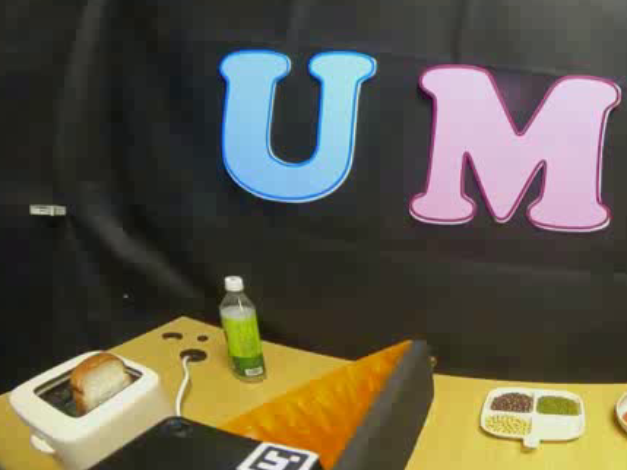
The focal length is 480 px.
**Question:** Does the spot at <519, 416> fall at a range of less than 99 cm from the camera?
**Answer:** yes

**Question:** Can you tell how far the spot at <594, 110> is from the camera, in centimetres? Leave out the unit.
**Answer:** 67

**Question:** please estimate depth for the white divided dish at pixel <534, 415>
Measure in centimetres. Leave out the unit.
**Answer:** 64

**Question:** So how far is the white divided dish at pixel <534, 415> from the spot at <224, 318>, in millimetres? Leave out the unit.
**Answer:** 521

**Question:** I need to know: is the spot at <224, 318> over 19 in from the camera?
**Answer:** yes

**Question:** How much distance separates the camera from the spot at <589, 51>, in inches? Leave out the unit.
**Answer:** 25

